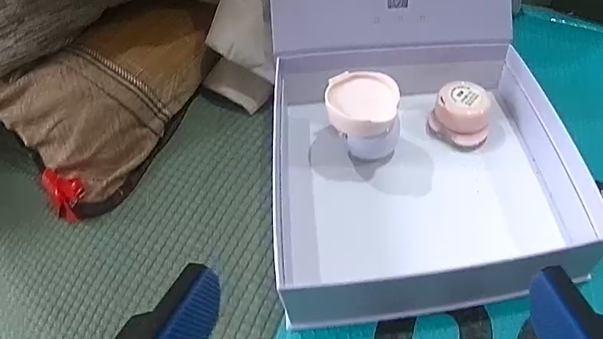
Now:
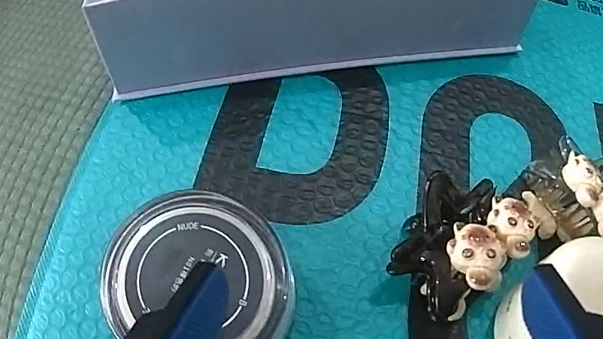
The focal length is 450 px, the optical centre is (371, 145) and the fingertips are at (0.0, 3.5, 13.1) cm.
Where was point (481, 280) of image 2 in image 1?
out of view
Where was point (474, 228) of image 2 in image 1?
out of view
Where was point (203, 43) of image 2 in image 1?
[362, 303]
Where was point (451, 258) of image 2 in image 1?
out of view
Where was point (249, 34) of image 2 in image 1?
[399, 299]
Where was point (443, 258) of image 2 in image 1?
out of view
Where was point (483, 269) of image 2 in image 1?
out of view
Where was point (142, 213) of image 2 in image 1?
out of view
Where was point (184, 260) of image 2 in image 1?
out of view
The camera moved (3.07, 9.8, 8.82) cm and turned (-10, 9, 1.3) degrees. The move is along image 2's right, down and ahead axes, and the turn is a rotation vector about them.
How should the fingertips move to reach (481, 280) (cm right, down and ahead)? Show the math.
In image 1: out of view, so can't triangulate
Estimated depth ≈ 14.2 cm
Right of the camera ≈ 3.7 cm
Down from the camera ≈ 4.5 cm
From the fingertips = (right, down, depth) - fingertips = (3.7, 4.5, 14.2) - (0.0, 3.5, 13.1) = (3.7, 1.0, 1.1) cm
Between the fingers? maybe
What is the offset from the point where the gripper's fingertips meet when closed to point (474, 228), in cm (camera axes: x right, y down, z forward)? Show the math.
In image 1: out of view, so can't triangulate
Estimated depth ≈ 14.9 cm
Right of the camera ≈ 3.5 cm
Down from the camera ≈ 2.9 cm
From the fingertips = (right, down, depth) - fingertips = (3.5, 2.9, 14.9) - (0.0, 3.5, 13.1) = (3.5, -0.6, 1.8) cm
Between the fingers? no
